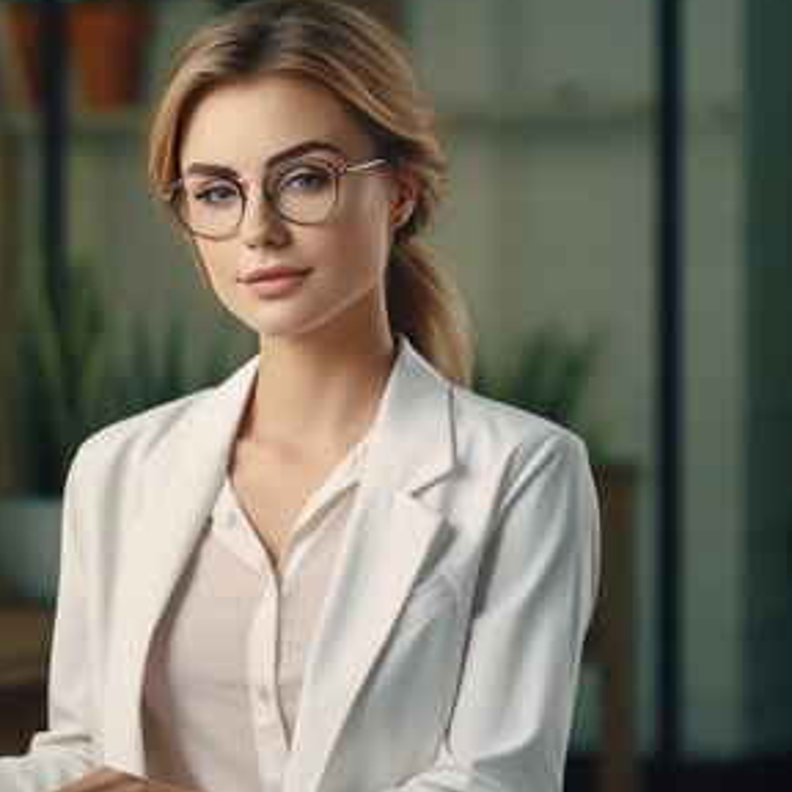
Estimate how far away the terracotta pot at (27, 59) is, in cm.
1159.7
